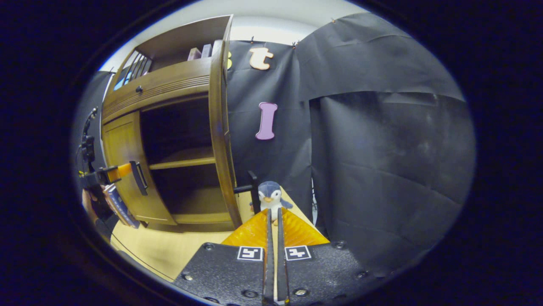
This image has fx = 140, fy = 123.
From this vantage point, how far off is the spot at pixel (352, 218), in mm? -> Close to 567 mm.
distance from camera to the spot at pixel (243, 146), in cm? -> 100.4 cm.
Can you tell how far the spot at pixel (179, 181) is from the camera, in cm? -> Roughly 66.5 cm.
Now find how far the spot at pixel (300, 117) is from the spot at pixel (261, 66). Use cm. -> 57.4 cm
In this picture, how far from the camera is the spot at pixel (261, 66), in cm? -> Approximately 86.4 cm.
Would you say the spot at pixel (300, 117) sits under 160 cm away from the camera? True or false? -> true
